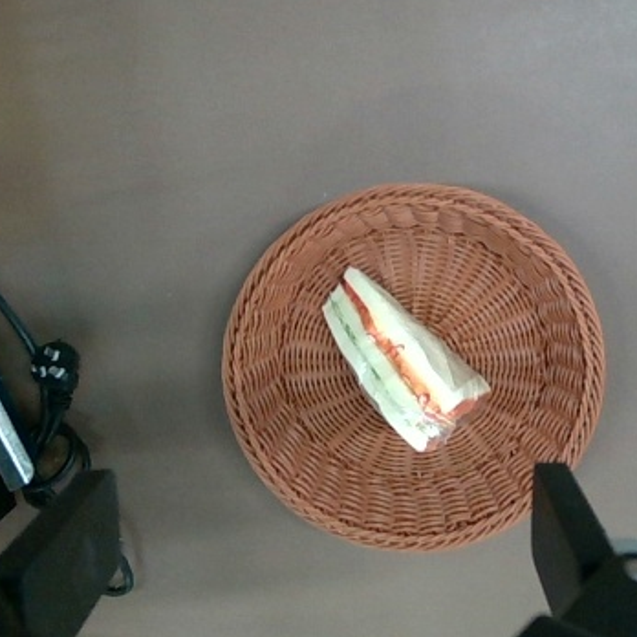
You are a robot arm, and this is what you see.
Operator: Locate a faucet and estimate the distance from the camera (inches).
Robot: The camera can't see the faucet from here.
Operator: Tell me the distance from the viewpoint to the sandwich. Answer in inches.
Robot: 19.5 inches.
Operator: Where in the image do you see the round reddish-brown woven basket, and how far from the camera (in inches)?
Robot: (x=513, y=286), 22.7 inches
